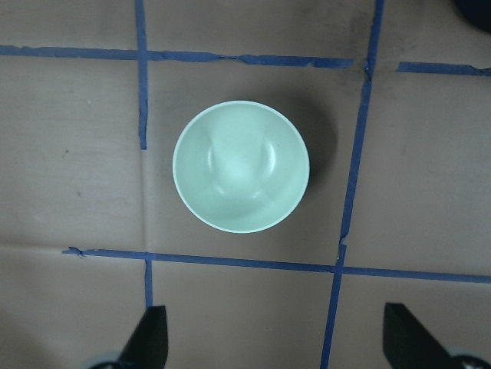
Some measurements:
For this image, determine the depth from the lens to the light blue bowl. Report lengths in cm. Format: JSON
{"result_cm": 39.8}
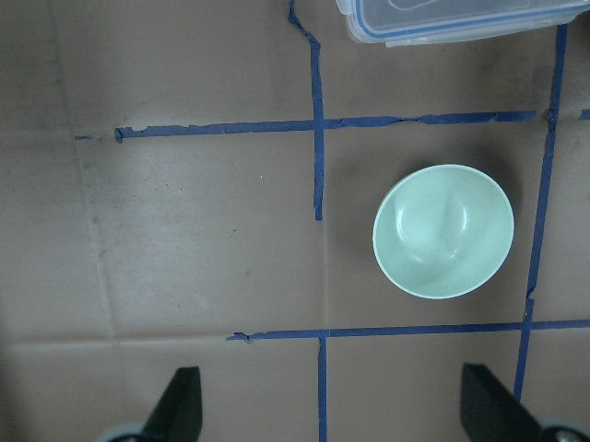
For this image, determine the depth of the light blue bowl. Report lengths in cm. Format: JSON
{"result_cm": 45.8}
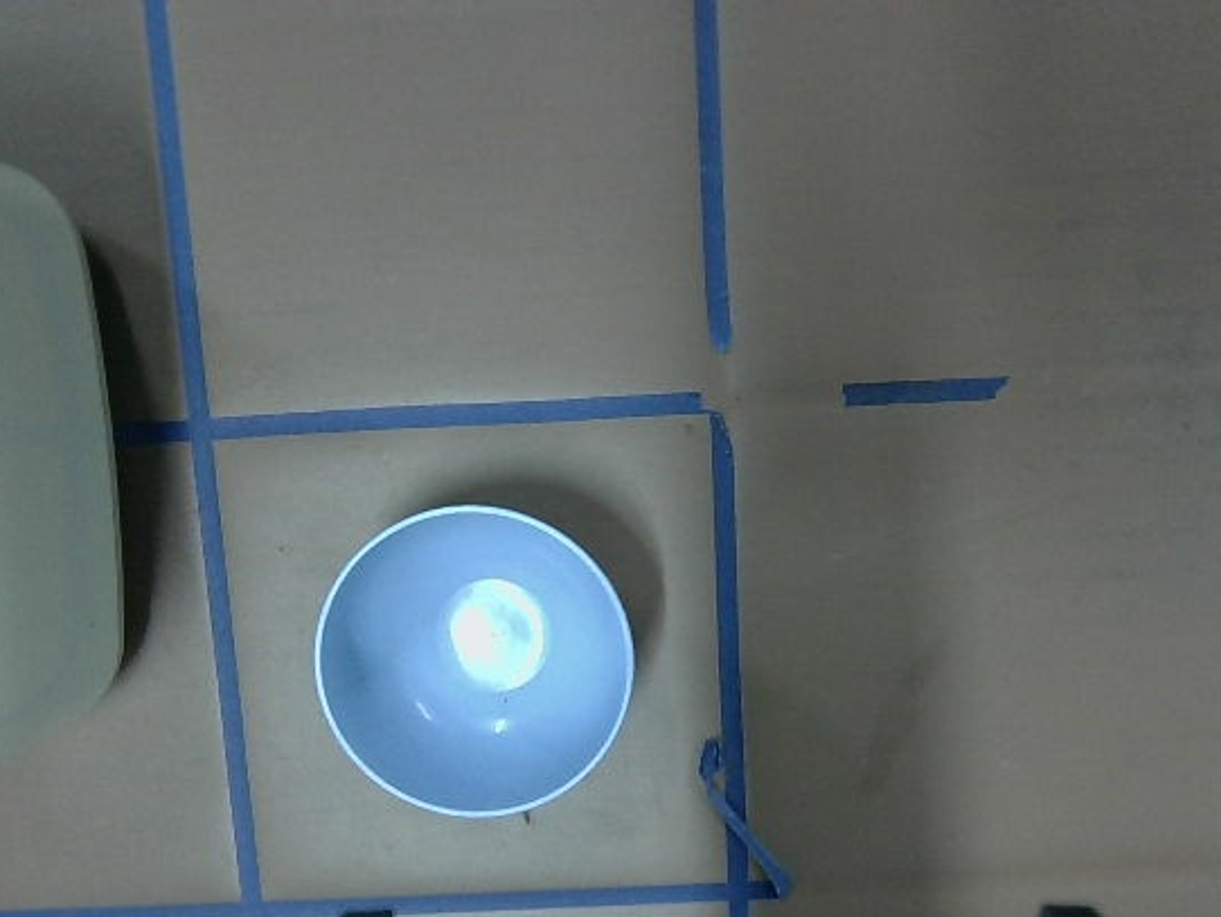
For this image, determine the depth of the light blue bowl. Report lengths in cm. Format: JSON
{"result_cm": 49.1}
